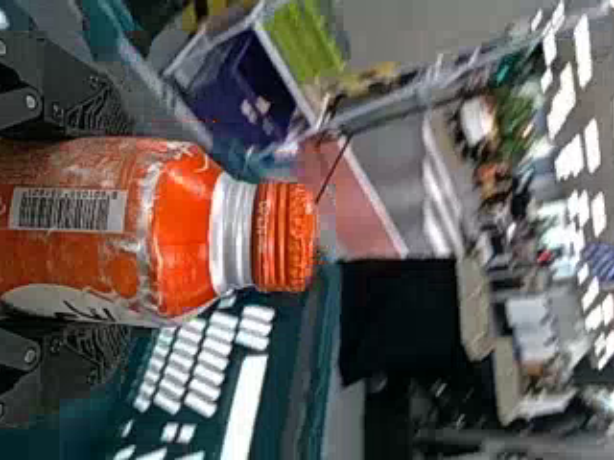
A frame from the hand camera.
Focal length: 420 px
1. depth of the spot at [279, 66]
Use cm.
164.4 cm
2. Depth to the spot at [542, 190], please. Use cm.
365.5 cm
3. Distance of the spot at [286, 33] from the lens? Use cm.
161.1 cm
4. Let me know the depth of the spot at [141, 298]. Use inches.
5.1 in
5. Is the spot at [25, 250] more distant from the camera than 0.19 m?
no
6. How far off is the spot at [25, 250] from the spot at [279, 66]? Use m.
1.650 m
